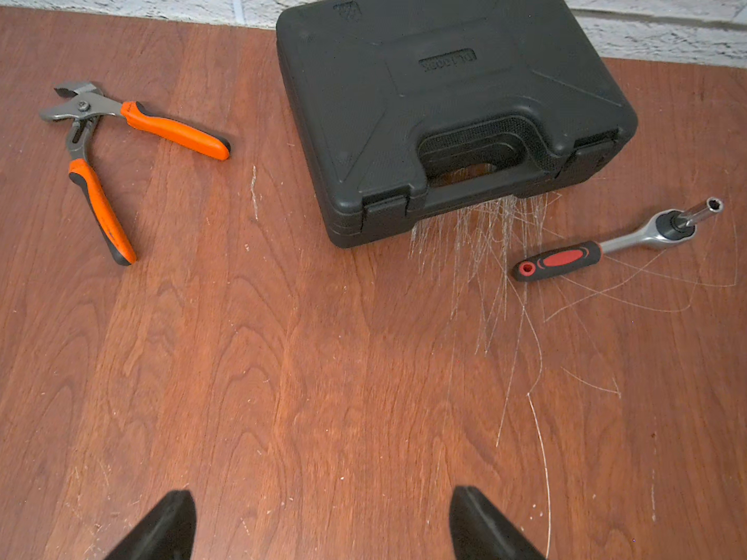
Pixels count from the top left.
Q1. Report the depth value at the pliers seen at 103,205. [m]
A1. 0.291 m.

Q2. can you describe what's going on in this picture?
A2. a closed black plastic case sits on a reddish-brown wood-look surface near a white wall, with open orange-handled pliers on the left and a ratchet on the right. there are thin pale strands or scratches spread out in front of the case. two dark gripper tips poke in at the bottom edge.

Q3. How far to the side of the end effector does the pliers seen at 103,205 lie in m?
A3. 0.188 m to the left.

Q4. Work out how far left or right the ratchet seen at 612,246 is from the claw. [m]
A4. 0.228 m to the right.

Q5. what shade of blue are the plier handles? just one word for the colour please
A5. orange

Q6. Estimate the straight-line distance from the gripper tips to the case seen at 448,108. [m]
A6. 0.258 m.

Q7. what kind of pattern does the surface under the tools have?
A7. wood grain

